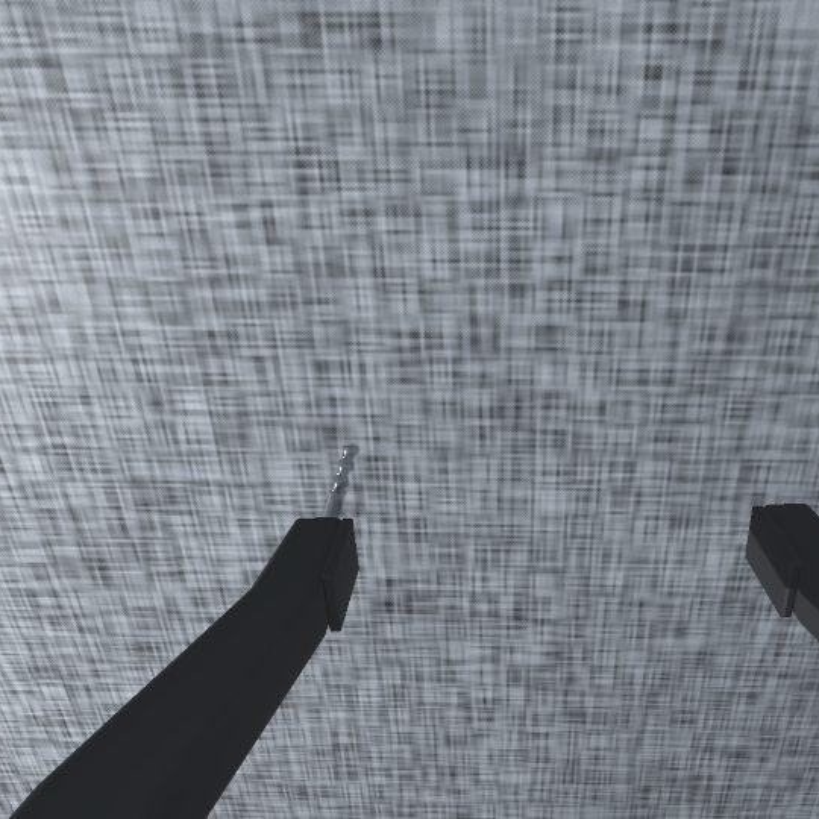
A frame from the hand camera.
<question>In the left-right direction, how far is the drill bit from the fingers?
(A) left by 9.2 cm
(B) right by 9.2 cm</question>
<answer>A</answer>
<question>Is the point at (184, 310) left or right of the robot hand?
(A) left
(B) right</question>
<answer>A</answer>
<question>The point at (128, 34), left of the hand or right of it?
(A) left
(B) right</question>
<answer>A</answer>
<question>Would a move to the left bring the gripper in line with the point at (9, 507)?
(A) No
(B) Yes</question>
<answer>B</answer>
<question>how far in front of the tool tip is the drill bit, along the approach
(A) 38.6 cm
(B) 19.3 cm</question>
<answer>B</answer>
<question>How far forward must the end effector still travel before its fingertips come level with the point at (184, 310)?
(A) 13.4 cm
(B) 9.2 cm
(C) 19.7 cm</question>
<answer>C</answer>
